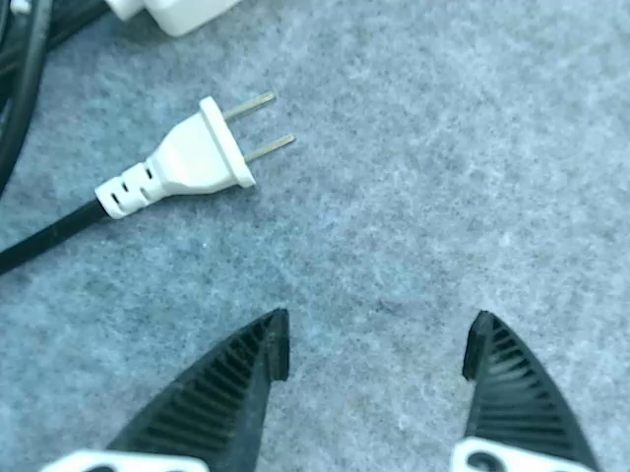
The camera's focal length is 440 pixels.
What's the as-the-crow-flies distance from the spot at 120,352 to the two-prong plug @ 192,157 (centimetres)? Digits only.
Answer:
6
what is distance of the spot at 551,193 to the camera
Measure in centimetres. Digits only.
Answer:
13
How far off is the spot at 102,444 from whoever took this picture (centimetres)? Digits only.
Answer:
12
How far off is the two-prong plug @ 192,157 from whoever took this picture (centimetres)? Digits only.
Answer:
11
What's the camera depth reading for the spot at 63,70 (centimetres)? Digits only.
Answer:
12
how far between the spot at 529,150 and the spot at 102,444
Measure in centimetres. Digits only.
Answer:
15
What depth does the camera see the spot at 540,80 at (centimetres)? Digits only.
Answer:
13
